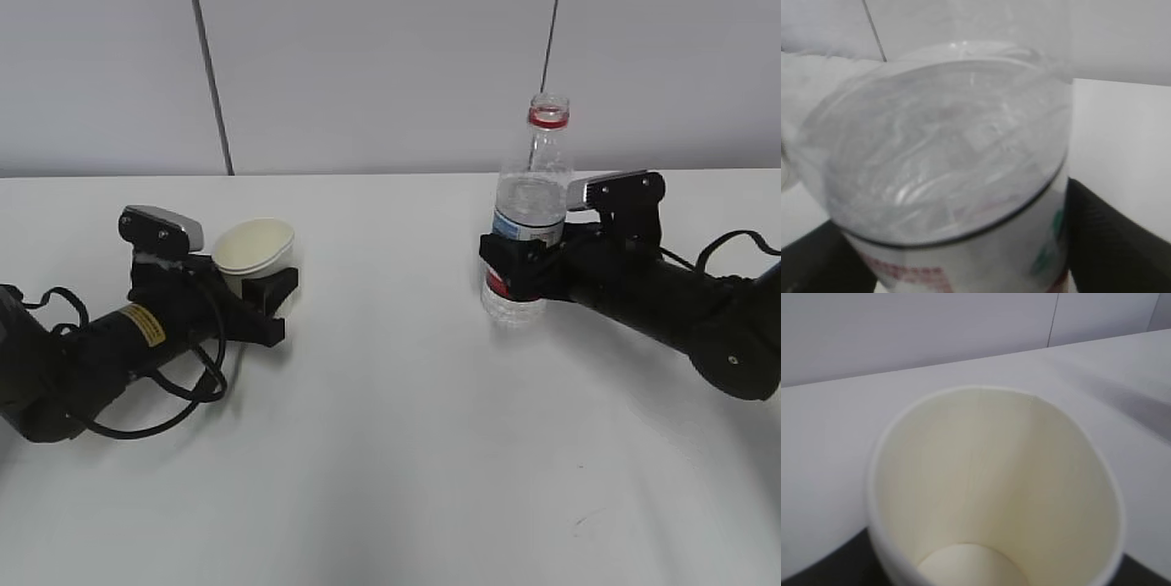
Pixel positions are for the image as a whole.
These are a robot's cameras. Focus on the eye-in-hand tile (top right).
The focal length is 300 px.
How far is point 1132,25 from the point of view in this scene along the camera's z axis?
0.286 metres

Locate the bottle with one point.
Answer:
[952,164]

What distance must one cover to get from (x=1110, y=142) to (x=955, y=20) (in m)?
0.240

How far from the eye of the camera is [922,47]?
1.409 ft

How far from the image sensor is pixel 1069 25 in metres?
0.314

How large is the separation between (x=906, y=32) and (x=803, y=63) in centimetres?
24.3

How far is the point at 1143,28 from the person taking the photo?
0.284 meters

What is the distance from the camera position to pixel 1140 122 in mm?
254

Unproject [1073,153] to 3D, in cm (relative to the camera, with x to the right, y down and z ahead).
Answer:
(7.7, 1.4, 24.1)

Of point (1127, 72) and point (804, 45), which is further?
point (804, 45)

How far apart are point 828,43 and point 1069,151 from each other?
479mm

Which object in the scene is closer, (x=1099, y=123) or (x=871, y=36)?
(x=1099, y=123)

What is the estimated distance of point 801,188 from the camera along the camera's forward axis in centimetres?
27.1

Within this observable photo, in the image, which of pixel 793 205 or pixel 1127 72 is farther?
pixel 1127 72

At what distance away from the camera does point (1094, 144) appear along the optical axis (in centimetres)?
24.5

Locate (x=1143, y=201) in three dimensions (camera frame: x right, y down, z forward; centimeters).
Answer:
(10.7, 4.2, 19.5)

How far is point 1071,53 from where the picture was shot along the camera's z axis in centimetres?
33.1
